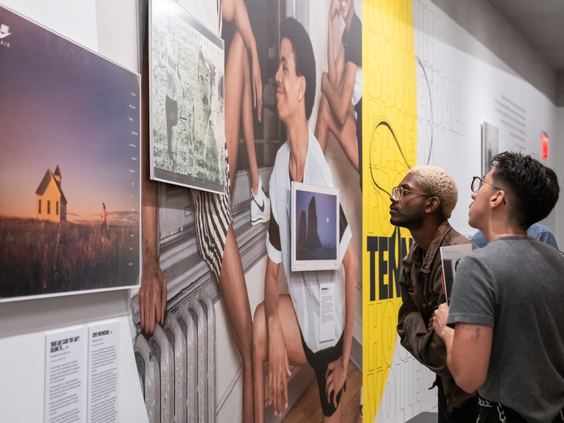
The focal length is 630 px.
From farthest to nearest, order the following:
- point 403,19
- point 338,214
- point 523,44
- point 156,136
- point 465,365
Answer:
point 523,44 > point 403,19 > point 338,214 > point 156,136 > point 465,365

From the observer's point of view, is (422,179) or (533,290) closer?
(533,290)

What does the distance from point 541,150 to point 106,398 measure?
8858mm

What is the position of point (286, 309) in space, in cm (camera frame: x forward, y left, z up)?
(337, -3, -53)

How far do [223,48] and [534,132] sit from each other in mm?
7496

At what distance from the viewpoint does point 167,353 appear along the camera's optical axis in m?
2.37

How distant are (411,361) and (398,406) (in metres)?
0.42

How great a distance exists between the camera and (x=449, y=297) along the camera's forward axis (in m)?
2.02

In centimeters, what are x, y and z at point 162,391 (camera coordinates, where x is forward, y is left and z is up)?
(234, 44, -67)

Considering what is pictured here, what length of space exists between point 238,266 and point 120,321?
0.89 meters

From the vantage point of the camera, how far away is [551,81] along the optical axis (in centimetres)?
1034

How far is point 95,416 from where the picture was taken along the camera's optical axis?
6.39 ft

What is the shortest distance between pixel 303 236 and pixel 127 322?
1.53m

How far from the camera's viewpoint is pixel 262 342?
3117 millimetres

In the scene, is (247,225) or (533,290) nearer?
(533,290)

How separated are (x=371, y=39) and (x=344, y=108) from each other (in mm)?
729

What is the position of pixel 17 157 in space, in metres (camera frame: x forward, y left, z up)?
(1.64, 0.68, 0.14)

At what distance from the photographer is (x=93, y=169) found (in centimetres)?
191

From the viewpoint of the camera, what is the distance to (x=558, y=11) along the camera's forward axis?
7741 millimetres

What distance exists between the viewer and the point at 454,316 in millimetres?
1618

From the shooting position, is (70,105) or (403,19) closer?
(70,105)

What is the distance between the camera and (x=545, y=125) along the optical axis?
9841 millimetres

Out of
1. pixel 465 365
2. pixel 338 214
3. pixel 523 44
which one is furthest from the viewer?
pixel 523 44
